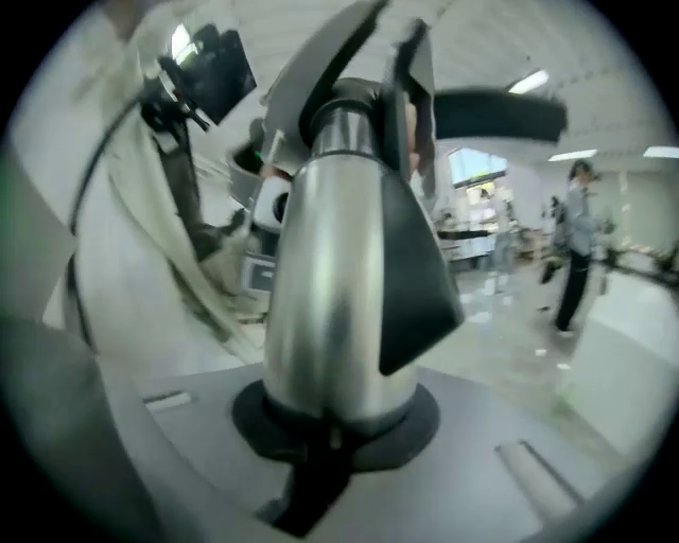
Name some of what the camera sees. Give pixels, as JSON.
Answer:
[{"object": "silver kettle", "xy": [329, 265]}]

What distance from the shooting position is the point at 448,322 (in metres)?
0.05

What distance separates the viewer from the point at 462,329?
130.9cm

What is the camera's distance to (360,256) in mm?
51

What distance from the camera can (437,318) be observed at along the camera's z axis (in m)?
0.05

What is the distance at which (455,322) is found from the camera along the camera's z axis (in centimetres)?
4.8

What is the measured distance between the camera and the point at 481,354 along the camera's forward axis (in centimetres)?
95.1
